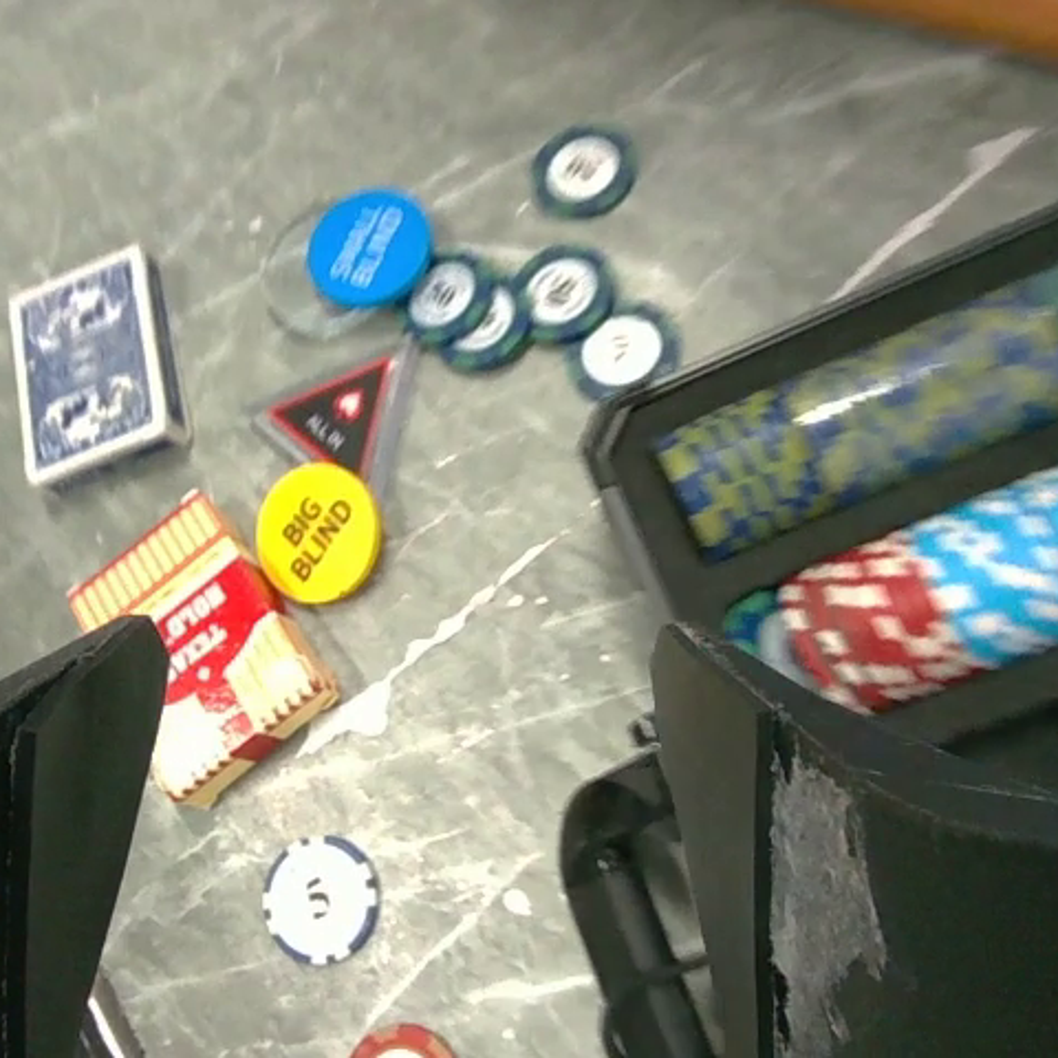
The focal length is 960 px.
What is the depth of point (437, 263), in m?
0.369
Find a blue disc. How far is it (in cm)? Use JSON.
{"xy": [369, 243], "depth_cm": 36.7}
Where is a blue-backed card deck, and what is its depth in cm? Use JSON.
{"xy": [91, 342], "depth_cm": 39.0}
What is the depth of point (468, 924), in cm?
30.2
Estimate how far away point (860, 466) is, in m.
0.246
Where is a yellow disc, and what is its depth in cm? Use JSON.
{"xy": [318, 519], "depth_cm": 34.4}
